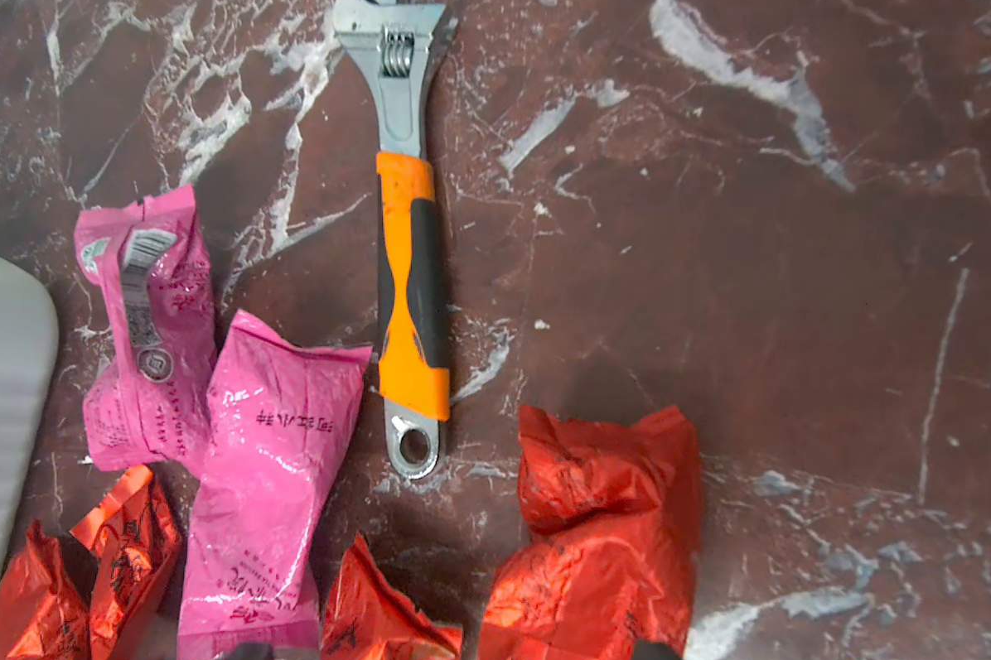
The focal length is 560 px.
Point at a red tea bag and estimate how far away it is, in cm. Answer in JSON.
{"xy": [39, 609], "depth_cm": 27.4}
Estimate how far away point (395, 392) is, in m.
0.21
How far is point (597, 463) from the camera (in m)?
0.16
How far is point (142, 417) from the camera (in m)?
0.23
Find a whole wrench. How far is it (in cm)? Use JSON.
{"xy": [381, 30], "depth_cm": 22.7}
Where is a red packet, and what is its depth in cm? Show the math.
Pixel: (597, 589)
Edges: (519, 553), (694, 584)
Span in the image = √((694 - 519)² + (584 - 553)²) = 178 px
Actual span ≈ 4.8 cm
Distance = focal length · actual span / span in the image = 560 · 4.8 / 178 = 15.1 cm
